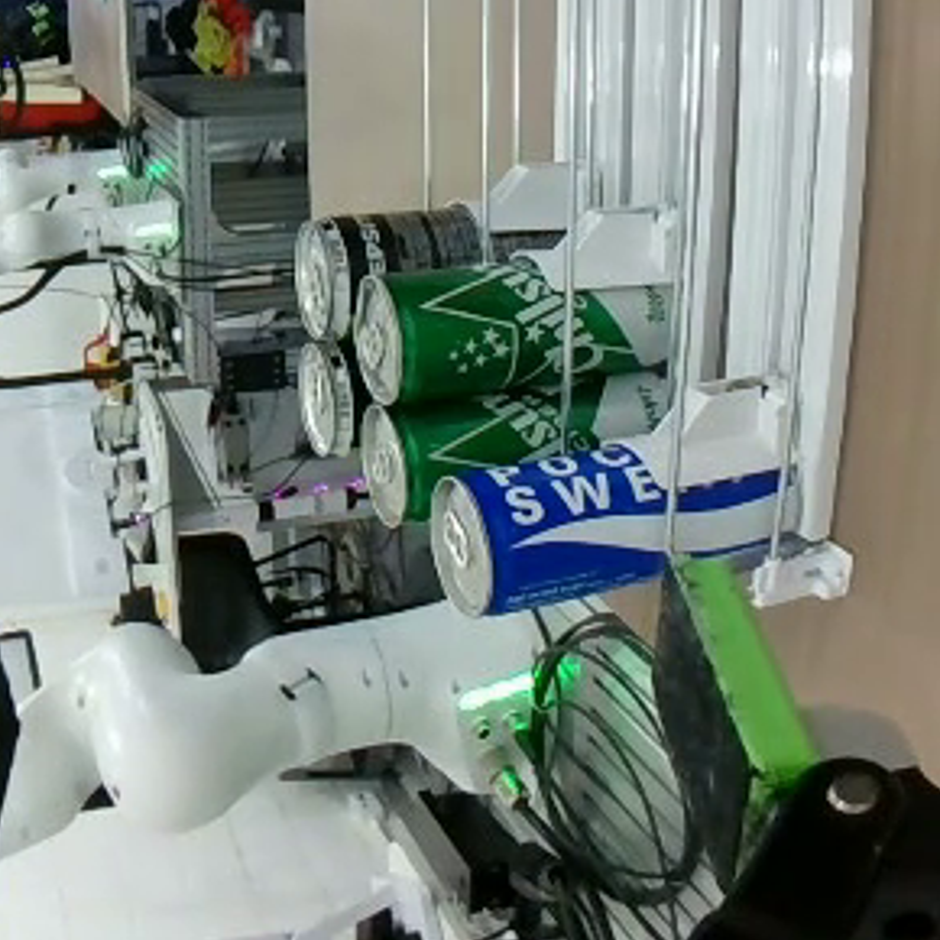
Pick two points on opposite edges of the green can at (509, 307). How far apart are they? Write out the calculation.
Actual span ≈ 5.2 cm
Opposite edges: (504, 262), (520, 388)
Span in the image = √((520 − 504)² + (388 − 262)²) = 127 px
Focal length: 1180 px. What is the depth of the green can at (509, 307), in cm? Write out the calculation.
Depth = focal length × actual span / span in the image = 1180 × 5.2 / 127 = 48.3 cm
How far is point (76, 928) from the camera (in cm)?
309.1
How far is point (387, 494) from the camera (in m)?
0.478
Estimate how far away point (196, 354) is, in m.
2.820
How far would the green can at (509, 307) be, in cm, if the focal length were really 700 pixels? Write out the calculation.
Depth = focal length × actual span / span in the image = 700 × 5.2 / 127 = 28.7 cm
